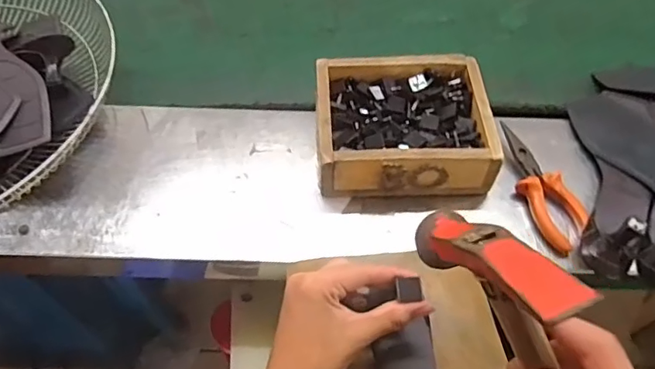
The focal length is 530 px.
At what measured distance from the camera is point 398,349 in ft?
1.394

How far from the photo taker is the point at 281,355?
38.1 cm

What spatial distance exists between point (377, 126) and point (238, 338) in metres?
0.281

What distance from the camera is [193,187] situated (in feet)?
1.839

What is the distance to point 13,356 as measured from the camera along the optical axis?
115.2 centimetres

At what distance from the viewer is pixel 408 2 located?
769 millimetres

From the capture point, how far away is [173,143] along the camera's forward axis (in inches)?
23.55

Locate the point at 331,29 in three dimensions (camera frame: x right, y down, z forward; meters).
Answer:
(0.006, -0.225, 0.767)

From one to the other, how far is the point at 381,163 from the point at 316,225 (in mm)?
93

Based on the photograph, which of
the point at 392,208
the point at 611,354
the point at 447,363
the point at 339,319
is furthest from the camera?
the point at 392,208

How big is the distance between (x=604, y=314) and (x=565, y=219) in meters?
0.873

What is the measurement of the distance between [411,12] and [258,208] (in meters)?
0.398

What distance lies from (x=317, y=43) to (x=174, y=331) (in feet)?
2.538

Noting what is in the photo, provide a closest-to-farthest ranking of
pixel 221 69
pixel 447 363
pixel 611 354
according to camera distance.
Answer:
pixel 611 354 → pixel 447 363 → pixel 221 69

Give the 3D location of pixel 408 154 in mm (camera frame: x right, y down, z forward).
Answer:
(78, -29, 508)

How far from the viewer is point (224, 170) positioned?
57.1 centimetres

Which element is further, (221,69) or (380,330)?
(221,69)

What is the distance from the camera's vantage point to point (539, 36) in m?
0.717

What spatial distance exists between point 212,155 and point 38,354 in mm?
881

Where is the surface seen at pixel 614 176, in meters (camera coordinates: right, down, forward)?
(0.303, -0.009, 0.555)

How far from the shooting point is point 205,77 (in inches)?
27.98

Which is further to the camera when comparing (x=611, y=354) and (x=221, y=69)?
(x=221, y=69)

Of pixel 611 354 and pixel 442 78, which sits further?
pixel 442 78
